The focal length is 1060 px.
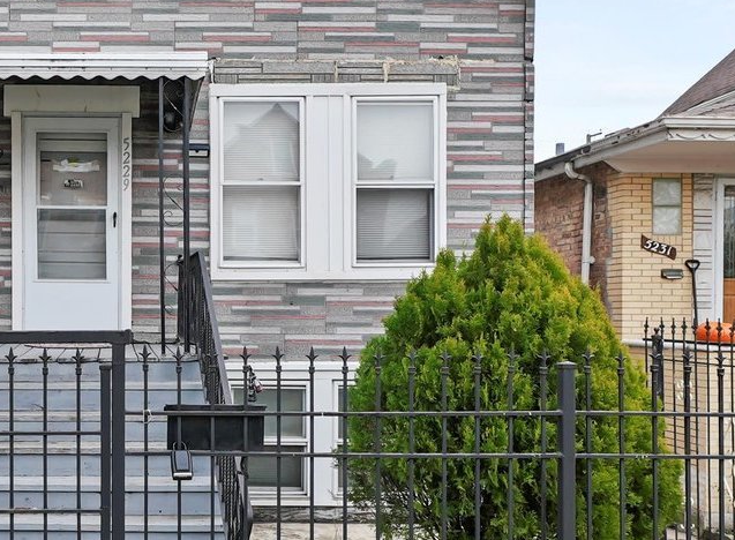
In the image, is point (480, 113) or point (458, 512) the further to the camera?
point (480, 113)

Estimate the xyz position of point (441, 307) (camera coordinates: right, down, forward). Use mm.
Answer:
(395, 198, 6019)

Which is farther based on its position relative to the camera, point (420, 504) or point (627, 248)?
point (627, 248)

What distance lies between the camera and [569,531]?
4.40 meters

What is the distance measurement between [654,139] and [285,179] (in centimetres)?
355

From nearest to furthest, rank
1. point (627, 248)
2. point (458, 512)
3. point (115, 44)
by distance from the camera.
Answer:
point (458, 512), point (115, 44), point (627, 248)

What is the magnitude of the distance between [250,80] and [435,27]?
1.70 metres

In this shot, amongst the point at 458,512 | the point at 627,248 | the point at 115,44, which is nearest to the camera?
the point at 458,512

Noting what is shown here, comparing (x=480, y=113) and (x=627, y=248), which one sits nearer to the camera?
(x=480, y=113)

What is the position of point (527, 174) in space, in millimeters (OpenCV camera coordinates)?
(1411, -867, 9705)

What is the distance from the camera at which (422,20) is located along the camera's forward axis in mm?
9397

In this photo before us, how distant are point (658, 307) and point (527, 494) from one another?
19.4 feet

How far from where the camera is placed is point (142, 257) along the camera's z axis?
9238mm

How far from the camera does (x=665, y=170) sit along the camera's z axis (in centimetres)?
1129

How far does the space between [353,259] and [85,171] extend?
2.49 m

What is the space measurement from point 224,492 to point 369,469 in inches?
37.7

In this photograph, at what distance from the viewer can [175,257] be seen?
9.28 m

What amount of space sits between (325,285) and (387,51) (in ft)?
7.02

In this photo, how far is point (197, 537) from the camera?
6.09 m

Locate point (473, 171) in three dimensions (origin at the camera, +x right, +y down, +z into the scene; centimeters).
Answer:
(92, -89, 958)

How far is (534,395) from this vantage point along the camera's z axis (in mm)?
5832

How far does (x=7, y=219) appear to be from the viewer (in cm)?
897

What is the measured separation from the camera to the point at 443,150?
945cm
